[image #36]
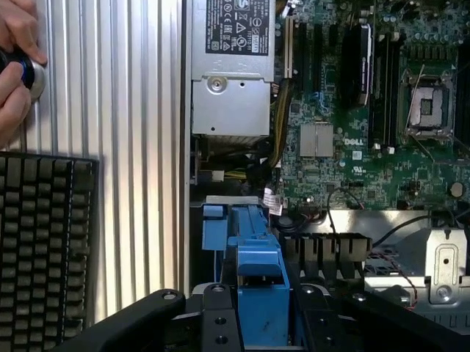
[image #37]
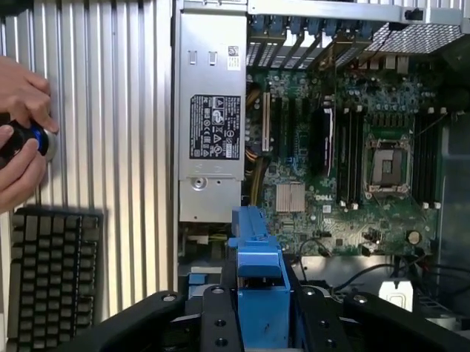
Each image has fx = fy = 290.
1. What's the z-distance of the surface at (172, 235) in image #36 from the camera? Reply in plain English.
The depth is 411 millimetres.
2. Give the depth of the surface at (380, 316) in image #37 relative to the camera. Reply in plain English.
Around 90 millimetres.
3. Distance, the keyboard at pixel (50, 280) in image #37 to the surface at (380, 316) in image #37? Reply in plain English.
It comes to 481 millimetres.
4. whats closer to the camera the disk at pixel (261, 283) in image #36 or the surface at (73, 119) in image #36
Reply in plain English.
Going with the disk at pixel (261, 283) in image #36.
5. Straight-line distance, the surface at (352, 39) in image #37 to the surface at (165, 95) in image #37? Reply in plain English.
It comes to 276 millimetres.
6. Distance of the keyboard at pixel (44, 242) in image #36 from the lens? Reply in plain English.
Looks like 363 millimetres.
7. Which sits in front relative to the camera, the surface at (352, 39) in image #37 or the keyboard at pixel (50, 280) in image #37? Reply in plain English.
Looks like the surface at (352, 39) in image #37.
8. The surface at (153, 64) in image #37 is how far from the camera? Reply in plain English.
It's roughly 455 millimetres from the lens.
